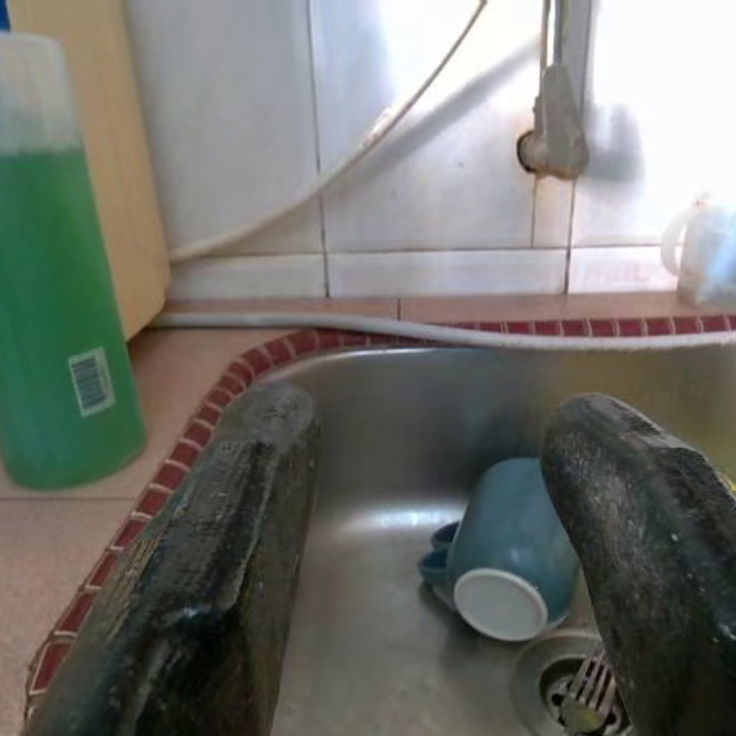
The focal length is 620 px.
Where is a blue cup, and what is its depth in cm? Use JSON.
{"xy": [502, 566], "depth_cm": 34.7}
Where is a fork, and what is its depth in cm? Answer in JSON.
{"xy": [591, 693], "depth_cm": 34.4}
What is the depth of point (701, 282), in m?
0.43
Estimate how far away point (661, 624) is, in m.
0.07
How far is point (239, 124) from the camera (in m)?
0.44
